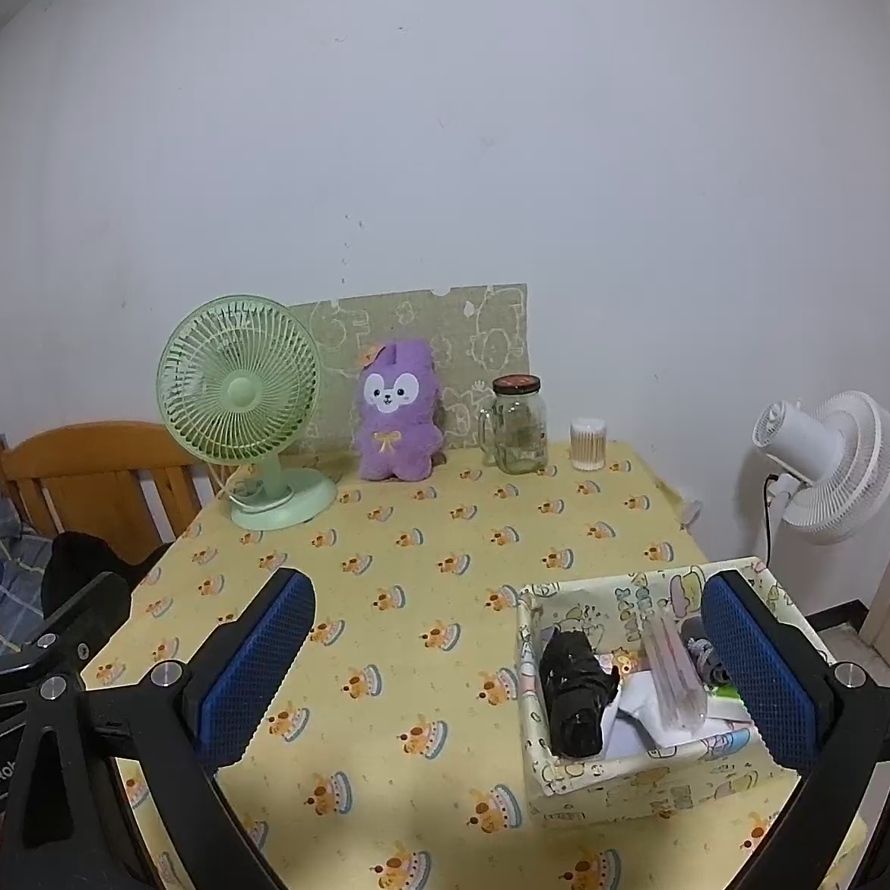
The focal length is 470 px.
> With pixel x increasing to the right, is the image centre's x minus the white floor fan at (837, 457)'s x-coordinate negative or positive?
negative
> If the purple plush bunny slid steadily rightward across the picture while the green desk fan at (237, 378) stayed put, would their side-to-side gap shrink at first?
no
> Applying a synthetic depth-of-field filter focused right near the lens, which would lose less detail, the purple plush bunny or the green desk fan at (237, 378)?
the green desk fan
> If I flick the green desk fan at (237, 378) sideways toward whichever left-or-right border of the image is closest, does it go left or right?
left
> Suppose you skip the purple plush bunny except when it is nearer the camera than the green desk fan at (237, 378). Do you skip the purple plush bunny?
yes
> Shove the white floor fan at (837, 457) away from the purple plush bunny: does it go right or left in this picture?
right
